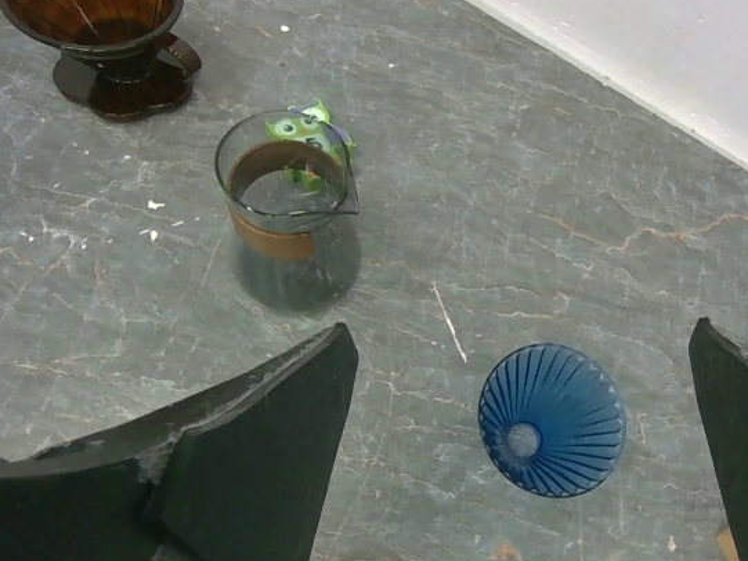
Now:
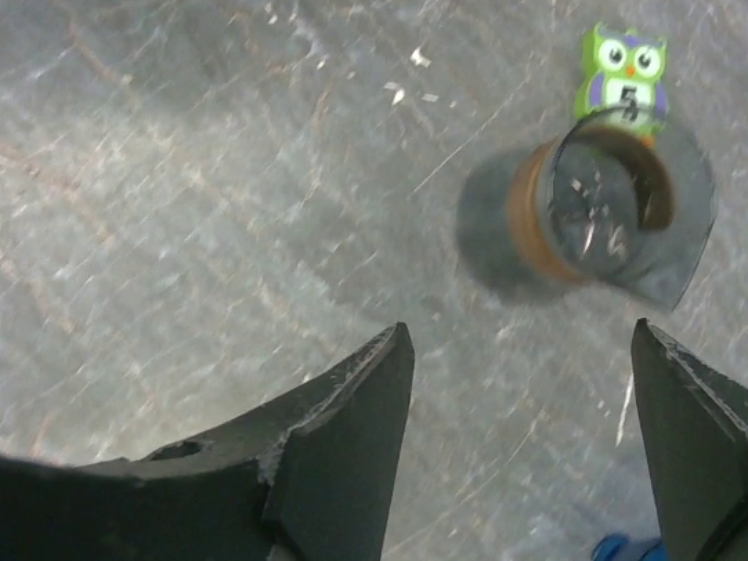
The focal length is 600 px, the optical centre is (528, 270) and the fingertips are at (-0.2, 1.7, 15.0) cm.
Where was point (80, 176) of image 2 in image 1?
out of view
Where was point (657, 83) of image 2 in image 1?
[330, 127]
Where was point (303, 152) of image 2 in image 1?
[102, 306]
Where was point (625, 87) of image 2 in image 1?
[306, 140]
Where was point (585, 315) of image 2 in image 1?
[381, 292]
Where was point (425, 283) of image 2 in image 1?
[246, 339]
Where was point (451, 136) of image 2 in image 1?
[207, 237]
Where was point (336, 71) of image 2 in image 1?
[98, 244]
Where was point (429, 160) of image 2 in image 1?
[201, 261]
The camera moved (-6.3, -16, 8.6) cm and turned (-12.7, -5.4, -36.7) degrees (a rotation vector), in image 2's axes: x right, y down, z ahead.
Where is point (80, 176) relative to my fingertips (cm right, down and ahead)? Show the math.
Same point in image 1: out of view, so can't triangulate
Depth ~ 27.7 cm
Right of the camera ~ -20.9 cm
Down from the camera ~ -4.4 cm
Offset = (right, down, depth) - fingertips = (-20.9, -4.4, 27.7) - (-0.2, 1.7, 15.0) = (-20.7, -6.1, 12.7) cm
Between the fingers? no
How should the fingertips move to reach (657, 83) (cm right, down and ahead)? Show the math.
Same point in image 1: (330, 127)
Lens distortion: small
With the camera's turn undone = (330, 127) rotated by (12.7, 5.4, 36.7) degrees = (548, -94)
Parallax in y = -94 - 83 = -177 px
Pixels from centre = -94 - 270 = -364 px
Depth = (focal length * move down - pixels from centre * move ahead) / parallax = (600 * (-16) - (-364) * 8.6) / (-177) = (-9600 - (-3130.4)) / (-177) = -6469.6 / (-177) = 36.6 cm
Right of the camera = (x - centre x) * depth / focal length = (657 - 528) * 36.6 / 600 = 7.9 cm
Down from the camera = (y - centre y) * depth / focal length = (83 - 270) * 36.6 / 600 = -11.4 cm
Offset = (right, down, depth) - fingertips = (7.9, -11.4, 36.6) - (-0.2, 1.7, 15.0) = (8.1, -13.1, 21.6) cm
Between the fingers? no
